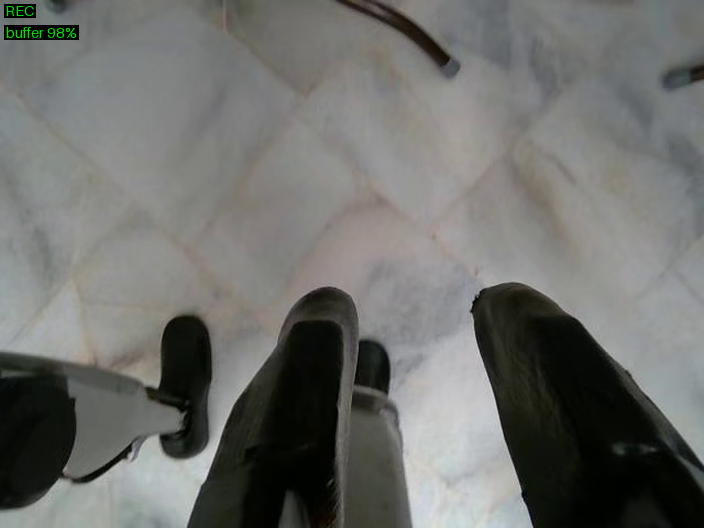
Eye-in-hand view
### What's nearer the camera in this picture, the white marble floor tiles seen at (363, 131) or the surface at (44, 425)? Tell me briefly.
That would be the surface at (44, 425).

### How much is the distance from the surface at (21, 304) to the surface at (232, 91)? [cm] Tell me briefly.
Just about 46.2 centimetres.

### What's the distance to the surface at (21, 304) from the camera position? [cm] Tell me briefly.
It's 66.8 centimetres away.

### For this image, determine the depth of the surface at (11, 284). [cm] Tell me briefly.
Approximately 67.1 centimetres.

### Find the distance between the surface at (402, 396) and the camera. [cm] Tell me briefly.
I'd estimate 63.2 centimetres.

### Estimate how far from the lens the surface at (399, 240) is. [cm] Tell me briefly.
About 65.7 centimetres from the camera.

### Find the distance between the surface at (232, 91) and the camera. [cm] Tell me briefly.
Maybe 69.8 centimetres.

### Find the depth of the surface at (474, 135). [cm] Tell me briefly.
Around 66.9 centimetres.

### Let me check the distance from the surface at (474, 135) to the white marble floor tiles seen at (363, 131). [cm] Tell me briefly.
Straight line: 17.0 centimetres.

